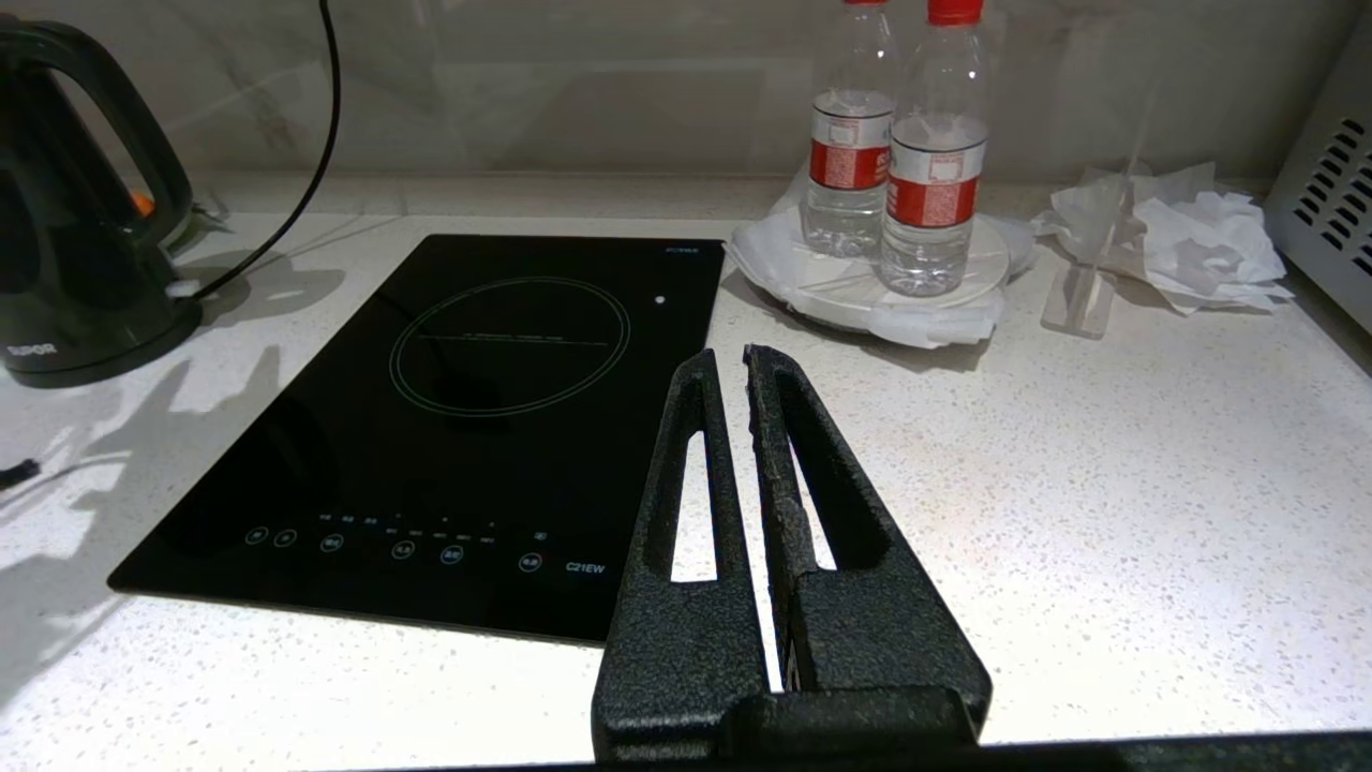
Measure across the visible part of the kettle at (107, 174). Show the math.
Real span ≈ 24.4 cm
Edges: (107, 52), (107, 376)
Apparent span = 376 - 52 = 324 px
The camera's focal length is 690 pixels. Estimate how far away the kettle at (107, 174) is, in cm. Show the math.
Distance = focal length * real span / apparent span = 690 * 24.4 / 324 = 52.0 cm
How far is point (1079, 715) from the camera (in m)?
0.310
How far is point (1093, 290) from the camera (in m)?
0.558
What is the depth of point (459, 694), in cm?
33.5
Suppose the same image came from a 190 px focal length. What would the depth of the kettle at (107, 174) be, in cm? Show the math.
Distance = focal length * real span / apparent span = 190 * 24.4 / 324 = 14.3 cm
